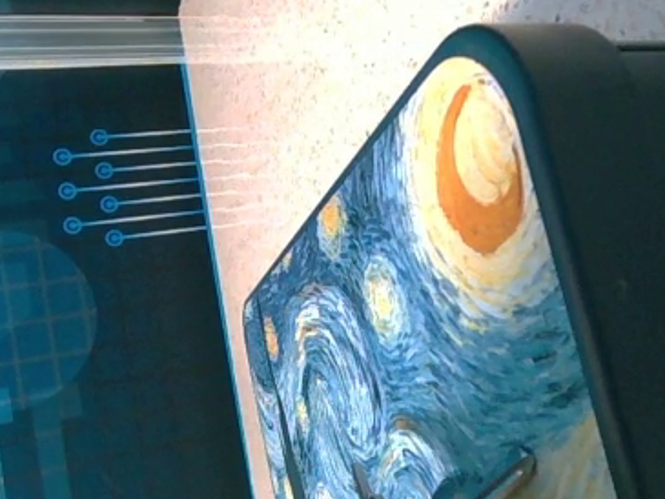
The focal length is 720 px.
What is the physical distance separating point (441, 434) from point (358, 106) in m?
0.235

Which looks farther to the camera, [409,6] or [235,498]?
[235,498]

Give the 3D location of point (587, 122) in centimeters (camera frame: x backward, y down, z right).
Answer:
(-7.3, -1.3, 2.6)

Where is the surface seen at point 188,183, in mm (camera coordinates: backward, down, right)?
(-802, -72, -157)

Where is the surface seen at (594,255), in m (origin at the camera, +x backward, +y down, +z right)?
(-0.069, 0.001, 0.026)

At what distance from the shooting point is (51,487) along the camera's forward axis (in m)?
0.713

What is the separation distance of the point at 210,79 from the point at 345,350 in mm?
540

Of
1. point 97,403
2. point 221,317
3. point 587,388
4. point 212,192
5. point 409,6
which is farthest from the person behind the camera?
point 221,317

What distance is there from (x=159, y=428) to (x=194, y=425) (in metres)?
0.036

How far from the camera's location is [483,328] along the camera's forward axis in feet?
0.282

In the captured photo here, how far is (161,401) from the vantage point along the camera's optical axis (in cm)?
75.7

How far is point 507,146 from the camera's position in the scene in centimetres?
7.6

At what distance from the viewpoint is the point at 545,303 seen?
0.242 ft

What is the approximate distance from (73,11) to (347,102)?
529mm

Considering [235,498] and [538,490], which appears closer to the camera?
[538,490]

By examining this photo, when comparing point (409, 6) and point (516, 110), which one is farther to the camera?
point (409, 6)

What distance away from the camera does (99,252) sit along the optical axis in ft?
2.502

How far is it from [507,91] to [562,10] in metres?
0.121

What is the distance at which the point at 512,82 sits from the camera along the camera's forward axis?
7.4 cm

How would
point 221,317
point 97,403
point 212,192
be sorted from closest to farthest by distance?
1. point 212,192
2. point 97,403
3. point 221,317

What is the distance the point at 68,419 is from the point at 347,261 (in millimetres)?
682

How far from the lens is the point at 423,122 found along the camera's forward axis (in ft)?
0.303

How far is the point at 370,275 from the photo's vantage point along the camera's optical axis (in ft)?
0.376
